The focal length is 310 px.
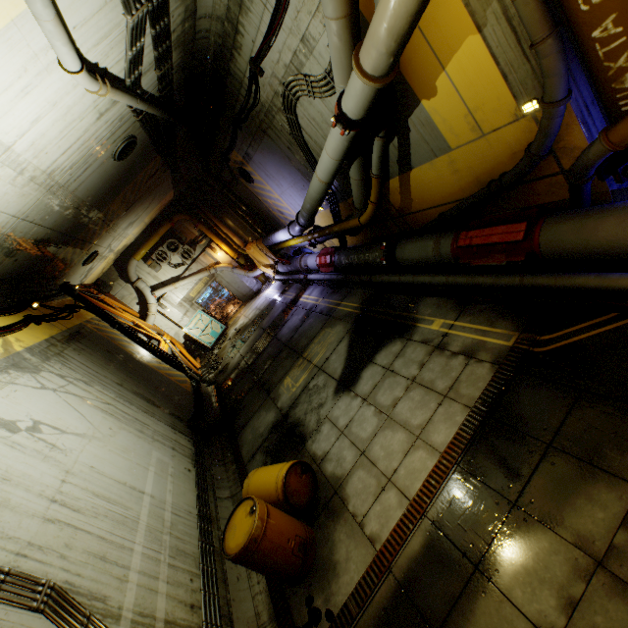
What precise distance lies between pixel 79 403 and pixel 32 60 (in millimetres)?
5823

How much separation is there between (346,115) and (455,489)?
5.55m

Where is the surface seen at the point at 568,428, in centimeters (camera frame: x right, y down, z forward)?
(277, 125, 342)

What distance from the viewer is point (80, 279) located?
1445cm

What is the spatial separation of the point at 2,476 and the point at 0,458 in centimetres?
32

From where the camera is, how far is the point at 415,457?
4523mm

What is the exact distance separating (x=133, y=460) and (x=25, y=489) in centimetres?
214

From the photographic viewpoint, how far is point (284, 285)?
54.3 ft

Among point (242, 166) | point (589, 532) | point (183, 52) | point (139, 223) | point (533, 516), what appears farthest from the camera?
point (139, 223)

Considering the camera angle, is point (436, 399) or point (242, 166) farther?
point (242, 166)

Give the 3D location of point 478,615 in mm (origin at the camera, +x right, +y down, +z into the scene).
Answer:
(1559, 2862, 2979)

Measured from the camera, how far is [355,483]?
16.4ft

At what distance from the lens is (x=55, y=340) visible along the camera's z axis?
26.7 ft

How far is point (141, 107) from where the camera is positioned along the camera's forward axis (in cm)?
687

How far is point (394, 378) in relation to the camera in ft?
19.4

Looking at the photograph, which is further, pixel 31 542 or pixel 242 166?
pixel 242 166

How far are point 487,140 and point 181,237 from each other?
1708 centimetres

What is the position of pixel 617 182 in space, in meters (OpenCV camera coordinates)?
(3.79, -1.65, 3.92)

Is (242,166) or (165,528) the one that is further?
(242,166)

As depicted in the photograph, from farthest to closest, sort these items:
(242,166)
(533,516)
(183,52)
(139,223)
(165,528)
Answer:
(139,223) > (242,166) > (183,52) > (165,528) > (533,516)

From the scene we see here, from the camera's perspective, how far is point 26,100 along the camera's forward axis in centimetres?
462

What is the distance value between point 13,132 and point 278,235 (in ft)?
28.1

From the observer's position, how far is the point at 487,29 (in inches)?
157
